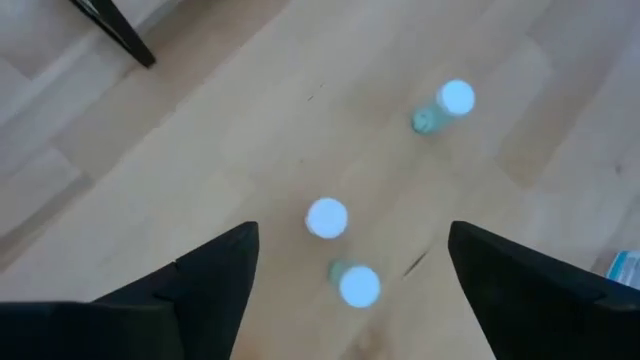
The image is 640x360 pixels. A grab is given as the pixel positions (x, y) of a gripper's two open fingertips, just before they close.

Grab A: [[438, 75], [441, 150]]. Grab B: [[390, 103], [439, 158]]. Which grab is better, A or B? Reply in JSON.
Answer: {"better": "A", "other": "slips"}

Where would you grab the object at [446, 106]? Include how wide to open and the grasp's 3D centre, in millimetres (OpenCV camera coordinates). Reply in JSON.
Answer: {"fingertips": [[420, 88], [454, 136]], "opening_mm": 49, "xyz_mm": [95, -59, 267]}

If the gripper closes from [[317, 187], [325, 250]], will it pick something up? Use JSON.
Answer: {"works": true}

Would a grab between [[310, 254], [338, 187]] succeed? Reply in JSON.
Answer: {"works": true}

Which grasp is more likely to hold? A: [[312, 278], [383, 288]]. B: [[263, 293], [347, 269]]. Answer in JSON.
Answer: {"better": "A", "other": "finger_hits_object"}

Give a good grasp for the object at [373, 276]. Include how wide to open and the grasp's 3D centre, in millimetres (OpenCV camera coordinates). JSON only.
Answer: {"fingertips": [[330, 306], [367, 251]], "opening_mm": 48, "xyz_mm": [20, 70, 238]}

